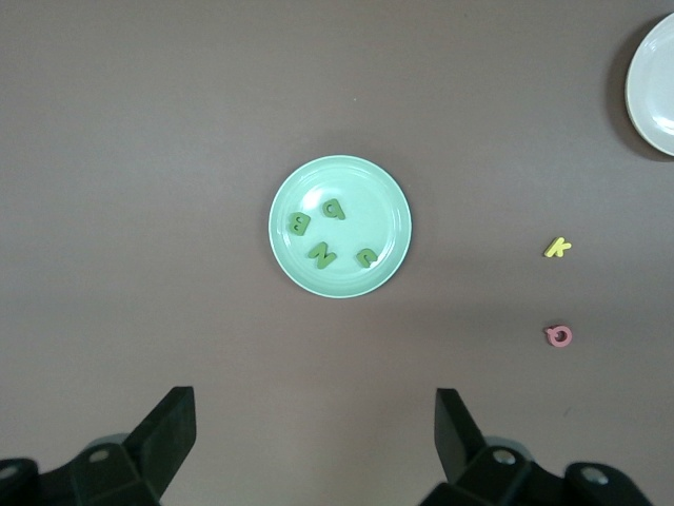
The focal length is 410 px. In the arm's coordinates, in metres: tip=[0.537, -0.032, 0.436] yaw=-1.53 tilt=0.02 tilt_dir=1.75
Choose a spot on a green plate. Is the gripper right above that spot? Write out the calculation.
Green plate: pixel (340, 220)
Where the gripper would land: (339, 272)
Gap right in the picture ≈ 0.004 m
Gap up in the picture ≈ 0.076 m
Picture right, in the arm's axes = (cos(yaw), sin(yaw)) = (cos(-1.53), sin(-1.53)) = (0.041, -0.999)
Picture up, in the arm's axes = (-sin(yaw), cos(yaw)) = (0.999, 0.041)
Move = gap right × picture right + gap up × picture up = 0.004 × (0.041, -0.999) + 0.076 × (0.999, 0.041) = (0.076, -0.001) m
Target = tip + move = (0.537, -0.032) + (0.076, -0.001) = (0.613, -0.033) m
Distance to move = √(0.076² + (-0.001)²) = 0.076 m
Lined up (within 0.02 m)? 0.076 ≥ 0.02, so no
